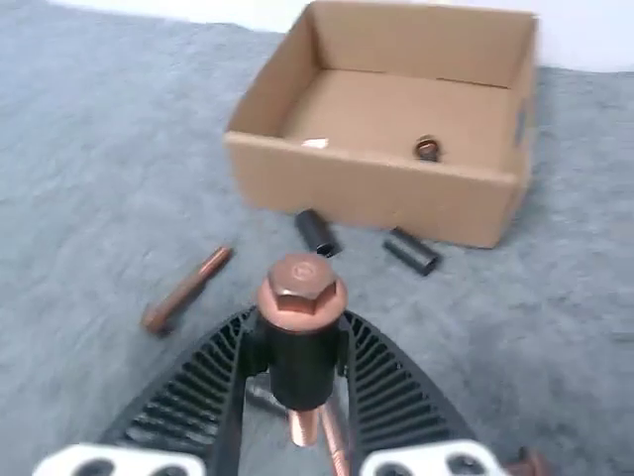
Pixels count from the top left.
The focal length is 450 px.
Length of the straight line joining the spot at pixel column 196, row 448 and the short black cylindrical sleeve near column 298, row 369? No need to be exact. 4cm
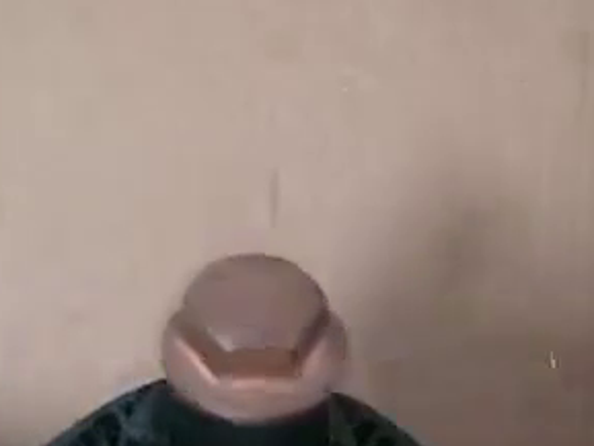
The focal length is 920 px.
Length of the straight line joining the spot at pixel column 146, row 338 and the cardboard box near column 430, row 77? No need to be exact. 8cm
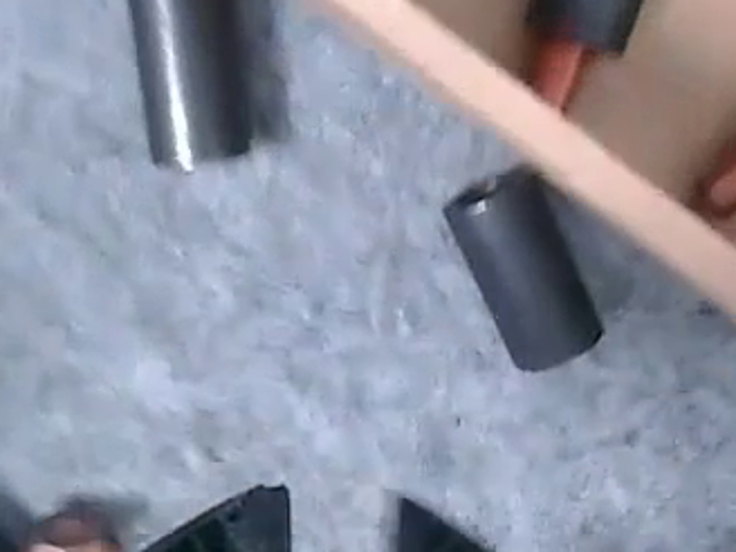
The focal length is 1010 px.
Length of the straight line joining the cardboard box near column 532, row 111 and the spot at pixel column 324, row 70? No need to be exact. 8cm
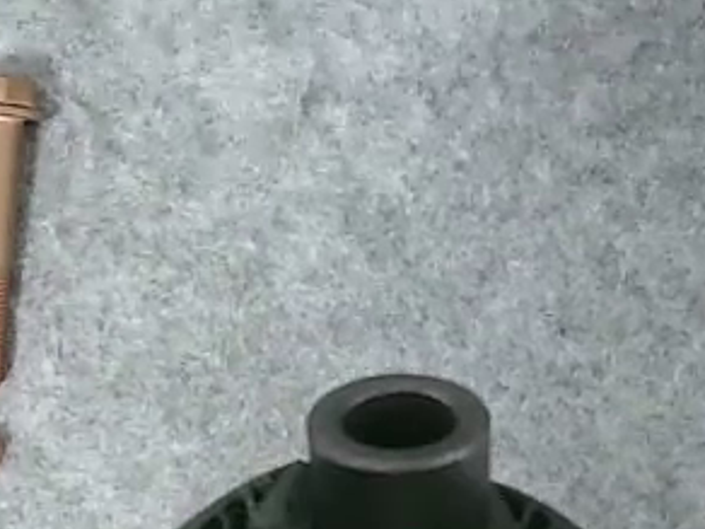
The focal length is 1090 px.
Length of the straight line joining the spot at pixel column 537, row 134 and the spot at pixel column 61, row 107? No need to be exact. 12cm
